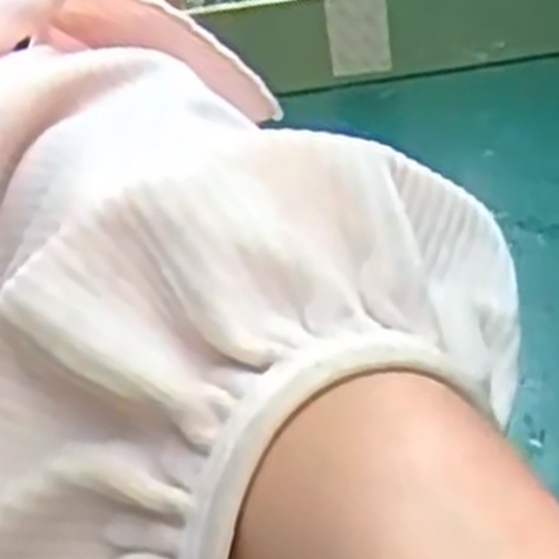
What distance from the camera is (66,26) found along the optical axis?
29.9cm

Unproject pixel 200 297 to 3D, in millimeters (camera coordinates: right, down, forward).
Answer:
(-13, 3, 185)

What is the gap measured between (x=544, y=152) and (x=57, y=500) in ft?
0.864

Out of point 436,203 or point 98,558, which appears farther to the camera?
point 436,203

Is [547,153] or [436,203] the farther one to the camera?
[547,153]

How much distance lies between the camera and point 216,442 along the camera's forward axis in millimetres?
175

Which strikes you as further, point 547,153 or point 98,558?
point 547,153

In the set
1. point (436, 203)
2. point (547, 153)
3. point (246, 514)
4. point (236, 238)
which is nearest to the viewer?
point (246, 514)

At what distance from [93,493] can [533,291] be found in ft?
0.598

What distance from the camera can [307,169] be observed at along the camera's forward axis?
20.5cm

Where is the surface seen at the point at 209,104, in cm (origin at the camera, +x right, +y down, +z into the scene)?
(-1.7, -4.4, 27.4)

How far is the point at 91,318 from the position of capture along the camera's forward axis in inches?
7.81

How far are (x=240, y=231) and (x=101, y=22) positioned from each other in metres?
0.128

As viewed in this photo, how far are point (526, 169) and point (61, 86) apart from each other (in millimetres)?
187

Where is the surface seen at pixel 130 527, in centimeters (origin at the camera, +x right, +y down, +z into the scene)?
(-2.5, 4.2, 18.5)

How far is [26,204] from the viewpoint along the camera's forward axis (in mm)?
250

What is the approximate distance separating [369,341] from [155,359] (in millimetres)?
38

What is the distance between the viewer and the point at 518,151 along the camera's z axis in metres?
0.404

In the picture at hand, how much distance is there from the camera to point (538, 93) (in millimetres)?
447

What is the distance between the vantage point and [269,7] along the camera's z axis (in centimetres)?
46.0

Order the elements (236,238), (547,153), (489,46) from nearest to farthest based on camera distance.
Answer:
(236,238) → (547,153) → (489,46)

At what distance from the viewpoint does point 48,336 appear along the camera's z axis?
197 mm

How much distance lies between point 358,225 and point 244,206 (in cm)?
2.0
